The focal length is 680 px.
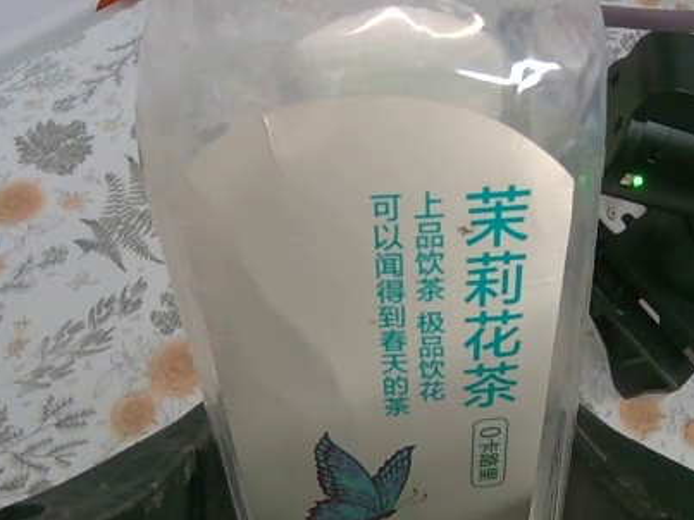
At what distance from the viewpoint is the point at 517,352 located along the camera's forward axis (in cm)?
8.9

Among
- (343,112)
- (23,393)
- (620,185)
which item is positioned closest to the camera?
(343,112)

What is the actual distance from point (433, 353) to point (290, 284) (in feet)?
0.07

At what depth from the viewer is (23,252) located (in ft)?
1.66

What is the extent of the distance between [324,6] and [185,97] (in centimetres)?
1.9

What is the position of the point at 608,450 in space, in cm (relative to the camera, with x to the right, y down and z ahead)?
(3.9, 2.9, 9.7)

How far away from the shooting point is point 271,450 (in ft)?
0.32

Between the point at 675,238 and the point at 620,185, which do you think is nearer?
the point at 620,185

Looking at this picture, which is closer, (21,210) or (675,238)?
(675,238)

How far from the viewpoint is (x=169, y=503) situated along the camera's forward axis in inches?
3.33

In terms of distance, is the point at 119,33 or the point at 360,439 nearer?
the point at 360,439

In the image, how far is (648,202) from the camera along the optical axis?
285mm

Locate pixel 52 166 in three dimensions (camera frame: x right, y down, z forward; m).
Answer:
(-0.231, -0.073, 0.550)

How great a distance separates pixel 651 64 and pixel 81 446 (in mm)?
383

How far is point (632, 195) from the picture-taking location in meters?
0.28

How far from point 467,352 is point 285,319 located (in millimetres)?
24

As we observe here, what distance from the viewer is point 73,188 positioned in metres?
0.54

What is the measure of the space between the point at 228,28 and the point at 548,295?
0.05 metres

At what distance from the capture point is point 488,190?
0.258ft

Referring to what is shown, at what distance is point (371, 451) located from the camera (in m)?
0.10

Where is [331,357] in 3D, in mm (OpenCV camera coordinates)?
(-2, 13, 89)

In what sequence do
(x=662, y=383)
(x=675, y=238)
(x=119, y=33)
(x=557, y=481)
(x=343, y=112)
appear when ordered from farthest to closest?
1. (x=119, y=33)
2. (x=662, y=383)
3. (x=675, y=238)
4. (x=557, y=481)
5. (x=343, y=112)

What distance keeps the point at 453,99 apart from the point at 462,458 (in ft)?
0.17
